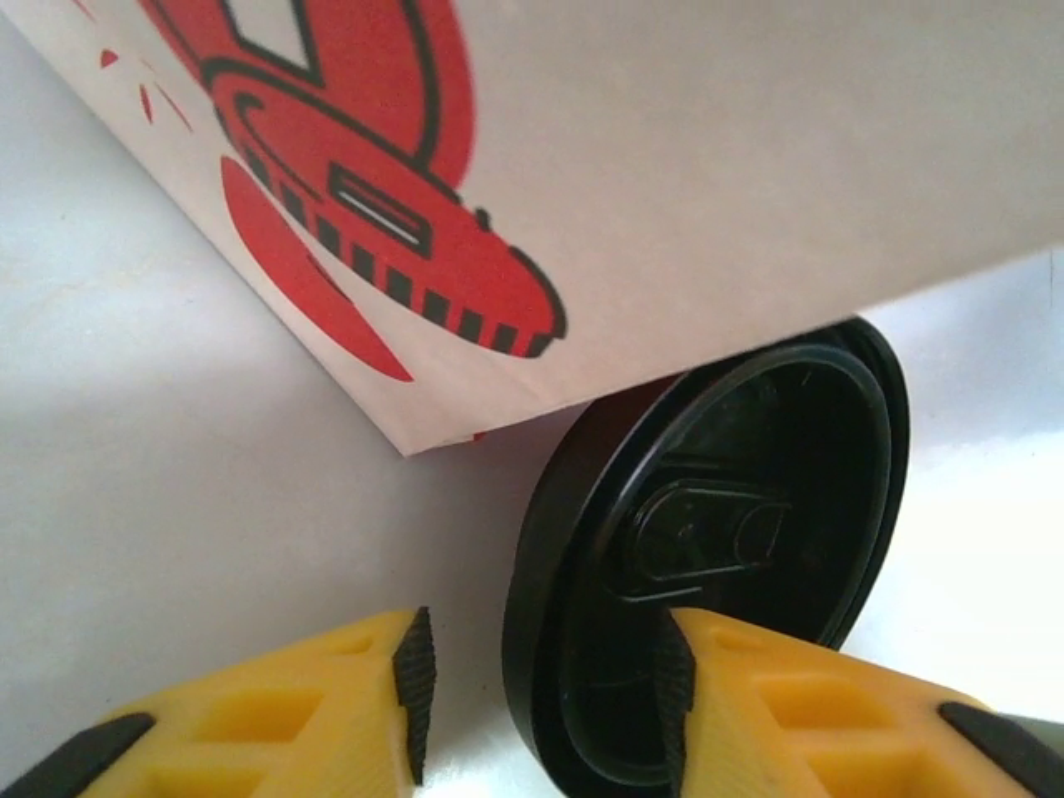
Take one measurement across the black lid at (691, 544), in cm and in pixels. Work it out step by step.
Physical size ≈ 8.6 cm
Edge pixels: (509, 703), (898, 366)
Size in pixels = √((898 − 509)² + (703 − 366)²) = 515 px
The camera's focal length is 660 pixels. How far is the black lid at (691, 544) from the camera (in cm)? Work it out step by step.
Distance = focal length × physical size ÷ size in pixels = 660 × 8.6 ÷ 515 = 11.0 cm
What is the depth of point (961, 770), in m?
0.053
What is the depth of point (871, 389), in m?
0.111
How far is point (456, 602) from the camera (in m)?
0.118
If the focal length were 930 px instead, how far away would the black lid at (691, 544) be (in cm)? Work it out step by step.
Distance = focal length × physical size ÷ size in pixels = 930 × 8.6 ÷ 515 = 15.5 cm
